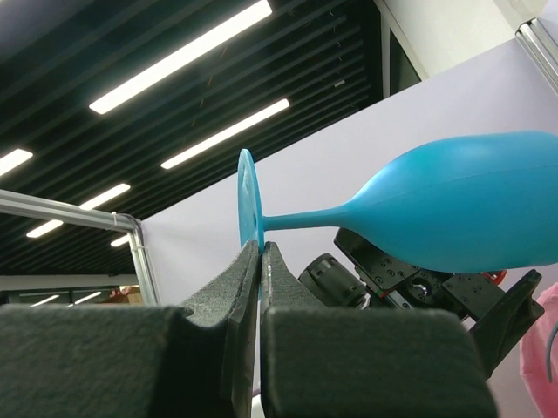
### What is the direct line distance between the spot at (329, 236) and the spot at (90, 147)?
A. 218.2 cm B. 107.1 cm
A

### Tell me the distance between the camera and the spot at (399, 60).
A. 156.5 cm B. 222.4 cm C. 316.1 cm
B

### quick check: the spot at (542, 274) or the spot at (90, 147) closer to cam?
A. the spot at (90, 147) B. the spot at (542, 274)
B

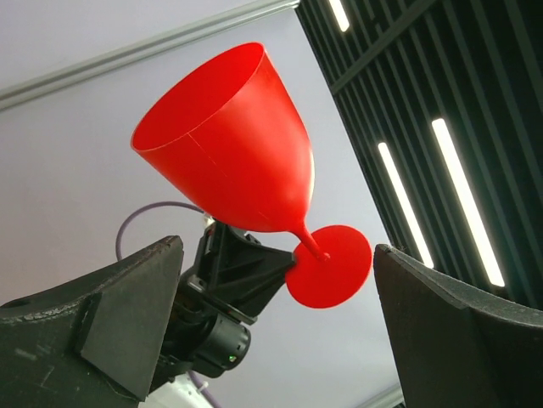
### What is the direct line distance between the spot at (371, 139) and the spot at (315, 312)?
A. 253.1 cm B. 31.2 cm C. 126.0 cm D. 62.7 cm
A

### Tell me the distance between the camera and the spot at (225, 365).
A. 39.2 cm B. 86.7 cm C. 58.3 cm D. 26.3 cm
A

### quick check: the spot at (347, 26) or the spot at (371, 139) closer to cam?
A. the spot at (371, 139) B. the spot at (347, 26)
B

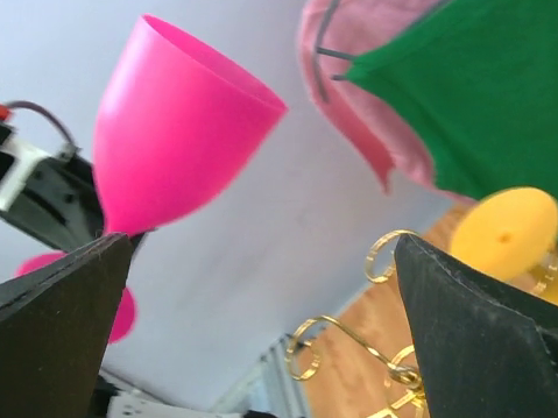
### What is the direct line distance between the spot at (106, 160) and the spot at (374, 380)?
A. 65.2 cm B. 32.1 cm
A

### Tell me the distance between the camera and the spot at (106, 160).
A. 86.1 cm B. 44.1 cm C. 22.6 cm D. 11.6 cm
C

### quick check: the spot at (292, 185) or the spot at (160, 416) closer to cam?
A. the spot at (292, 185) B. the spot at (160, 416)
B

